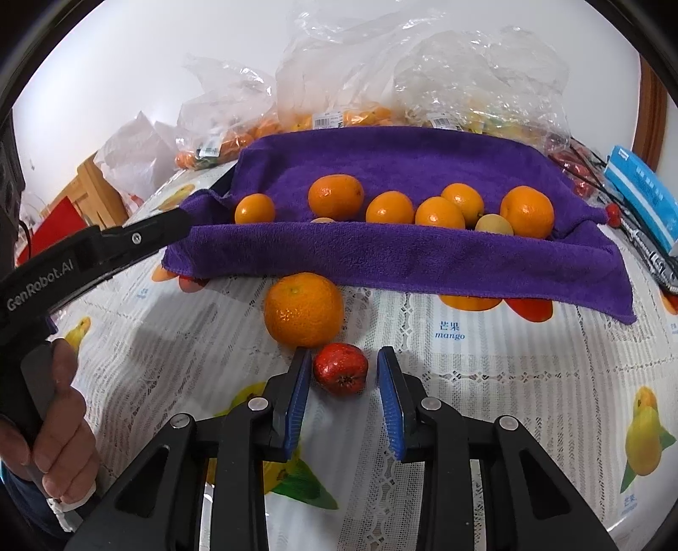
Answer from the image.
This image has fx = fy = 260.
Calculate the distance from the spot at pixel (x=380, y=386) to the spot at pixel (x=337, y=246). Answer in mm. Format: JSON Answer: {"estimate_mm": 79}
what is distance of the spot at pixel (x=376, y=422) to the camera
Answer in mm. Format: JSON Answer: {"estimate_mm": 108}
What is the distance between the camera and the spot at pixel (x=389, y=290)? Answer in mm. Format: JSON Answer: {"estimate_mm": 156}
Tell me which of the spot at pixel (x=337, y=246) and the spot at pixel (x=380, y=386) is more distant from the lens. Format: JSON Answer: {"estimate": "spot at pixel (x=337, y=246)"}
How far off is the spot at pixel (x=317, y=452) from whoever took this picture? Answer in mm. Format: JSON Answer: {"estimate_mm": 100}
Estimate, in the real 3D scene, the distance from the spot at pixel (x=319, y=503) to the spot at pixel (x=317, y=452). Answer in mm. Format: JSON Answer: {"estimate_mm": 25}
